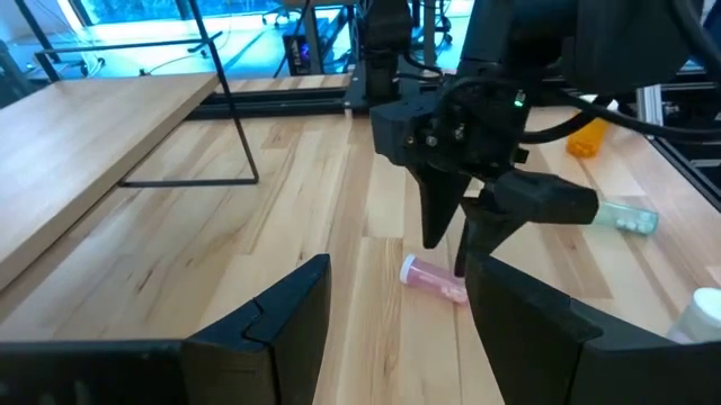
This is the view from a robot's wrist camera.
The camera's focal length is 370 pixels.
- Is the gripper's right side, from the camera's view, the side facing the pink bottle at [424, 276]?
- yes
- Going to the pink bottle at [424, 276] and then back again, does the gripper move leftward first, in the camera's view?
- no
